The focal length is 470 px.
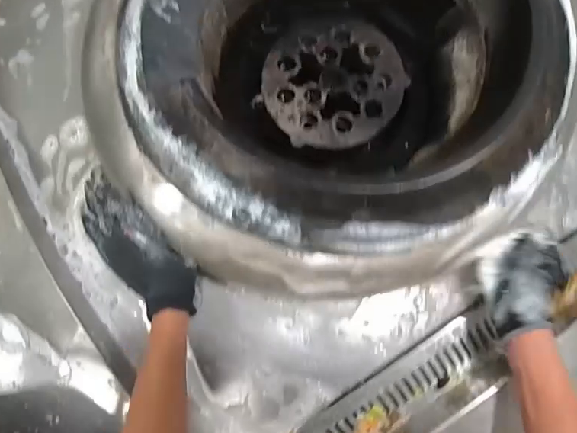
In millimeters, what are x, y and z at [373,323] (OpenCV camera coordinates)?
(96, 121, 516)

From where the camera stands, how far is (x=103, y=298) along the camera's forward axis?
508 millimetres

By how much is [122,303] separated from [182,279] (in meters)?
0.11

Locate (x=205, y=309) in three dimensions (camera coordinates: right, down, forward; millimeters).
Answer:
(-97, 101, 525)

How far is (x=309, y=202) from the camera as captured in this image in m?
0.38

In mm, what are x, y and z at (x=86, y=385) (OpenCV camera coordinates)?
(-228, 163, 450)

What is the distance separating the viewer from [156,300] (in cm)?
45.8

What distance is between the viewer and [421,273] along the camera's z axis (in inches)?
17.07

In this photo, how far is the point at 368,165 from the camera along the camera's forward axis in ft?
2.38

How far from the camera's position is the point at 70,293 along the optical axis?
0.50m

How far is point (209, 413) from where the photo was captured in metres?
0.51

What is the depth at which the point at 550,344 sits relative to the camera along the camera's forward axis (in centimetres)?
37.2

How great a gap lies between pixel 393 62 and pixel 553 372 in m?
0.46

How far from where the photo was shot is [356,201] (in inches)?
14.96
